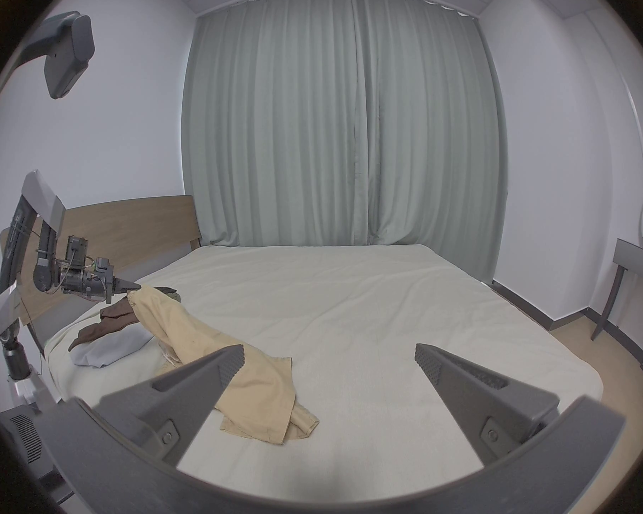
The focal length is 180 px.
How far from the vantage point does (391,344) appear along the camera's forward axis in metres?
0.442

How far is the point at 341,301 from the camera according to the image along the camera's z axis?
67.1 centimetres

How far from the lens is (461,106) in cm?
96.9

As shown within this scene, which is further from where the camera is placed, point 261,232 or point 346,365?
point 261,232

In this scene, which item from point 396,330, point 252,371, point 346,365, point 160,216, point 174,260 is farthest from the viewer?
point 174,260

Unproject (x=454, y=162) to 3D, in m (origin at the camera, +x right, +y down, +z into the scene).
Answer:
(1.034, -0.739, 1.137)

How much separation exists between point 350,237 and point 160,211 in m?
1.470

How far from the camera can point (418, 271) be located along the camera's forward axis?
0.897 metres

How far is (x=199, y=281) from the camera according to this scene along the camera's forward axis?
0.851 metres

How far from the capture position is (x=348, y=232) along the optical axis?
147.0cm

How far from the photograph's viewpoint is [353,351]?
433mm

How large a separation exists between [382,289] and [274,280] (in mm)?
497

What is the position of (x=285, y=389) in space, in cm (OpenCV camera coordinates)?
(-7.2, 25.5, 30.8)

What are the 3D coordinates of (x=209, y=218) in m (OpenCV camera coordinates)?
(-0.958, -0.328, 1.426)

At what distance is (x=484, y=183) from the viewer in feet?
3.699

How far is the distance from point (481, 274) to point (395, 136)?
144.9cm

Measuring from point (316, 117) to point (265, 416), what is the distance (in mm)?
1605

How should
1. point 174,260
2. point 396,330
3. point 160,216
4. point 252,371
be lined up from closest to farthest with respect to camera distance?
point 252,371
point 396,330
point 160,216
point 174,260

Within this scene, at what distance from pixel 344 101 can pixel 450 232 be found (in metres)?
1.342

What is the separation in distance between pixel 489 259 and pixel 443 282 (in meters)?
1.116

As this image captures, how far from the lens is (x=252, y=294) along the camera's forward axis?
739mm

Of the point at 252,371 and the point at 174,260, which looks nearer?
the point at 252,371
